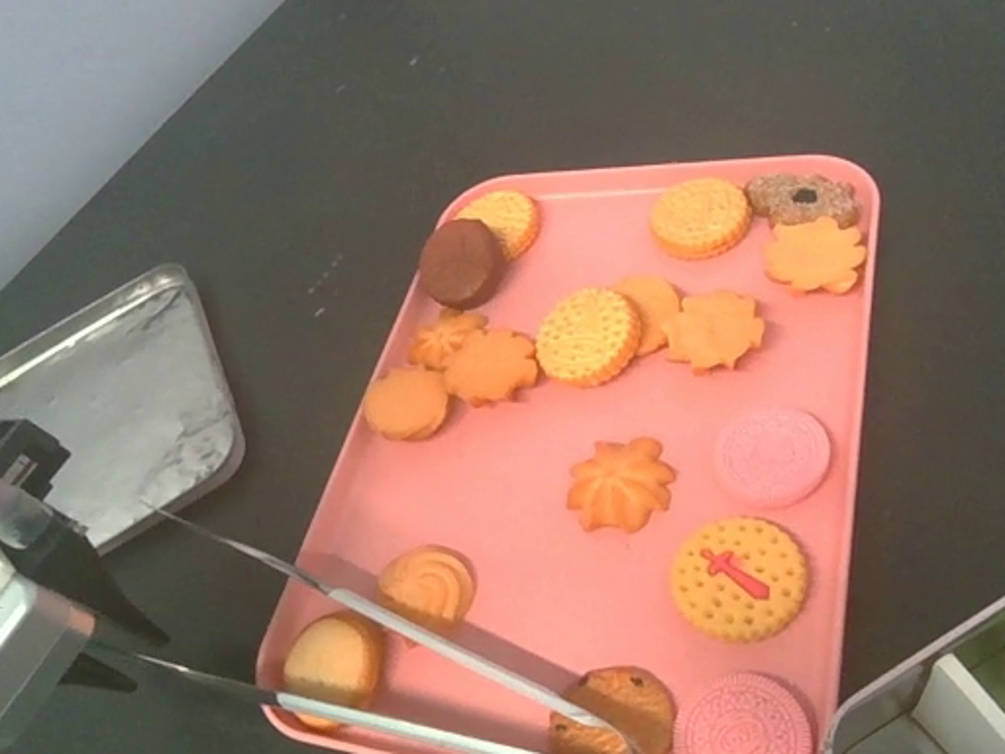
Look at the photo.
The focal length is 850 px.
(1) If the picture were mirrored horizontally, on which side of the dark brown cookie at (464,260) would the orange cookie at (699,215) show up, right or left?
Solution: left
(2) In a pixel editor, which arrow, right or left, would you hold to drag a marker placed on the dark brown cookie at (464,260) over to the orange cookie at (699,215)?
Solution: right
